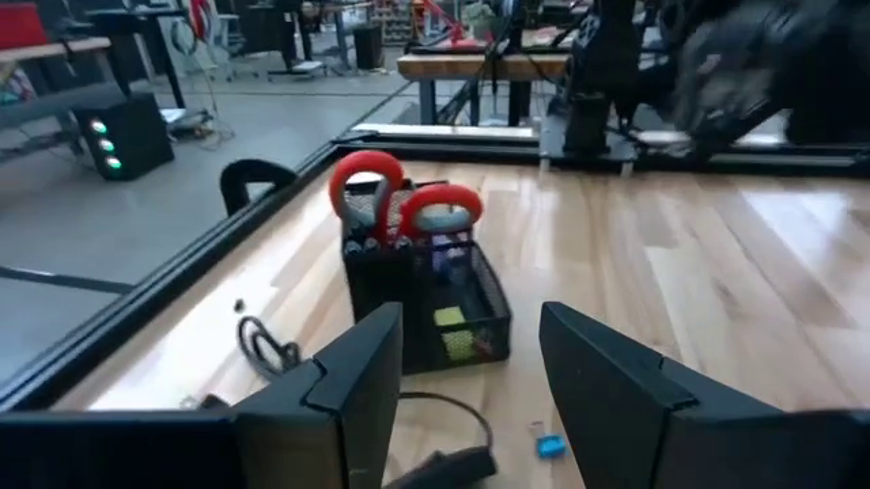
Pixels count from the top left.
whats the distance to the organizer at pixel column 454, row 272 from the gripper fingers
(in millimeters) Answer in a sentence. The straight-line distance between the gripper tips and the organizer at pixel column 454, row 272 is 281 mm.
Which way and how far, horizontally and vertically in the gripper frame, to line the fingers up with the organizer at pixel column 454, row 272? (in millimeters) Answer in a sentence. The sideways and vertical offset from the gripper's axis to the organizer at pixel column 454, row 272 is 4 mm to the right and 98 mm down.
